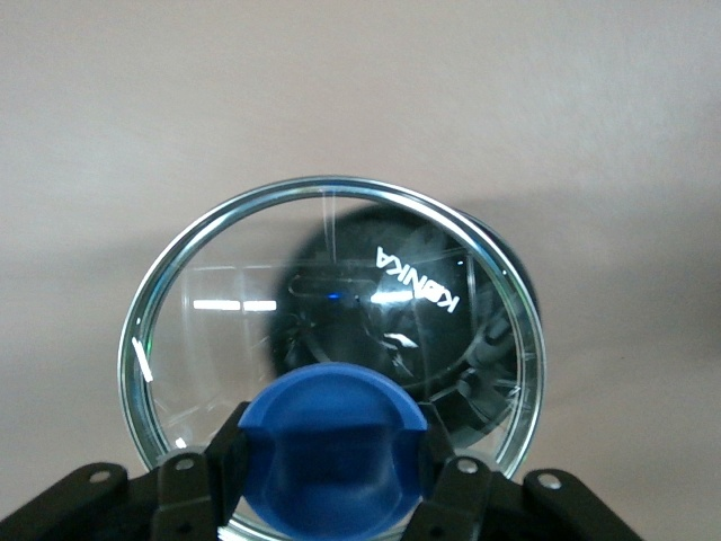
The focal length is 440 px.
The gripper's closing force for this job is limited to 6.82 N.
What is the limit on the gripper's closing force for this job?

The closing force is limited to 6.82 N.

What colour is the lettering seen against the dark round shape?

White

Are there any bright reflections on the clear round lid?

Yes, bright streaks of light are reflected on it.

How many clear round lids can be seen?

There is one clear round lid.

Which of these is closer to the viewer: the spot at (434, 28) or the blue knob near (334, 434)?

the blue knob near (334, 434)

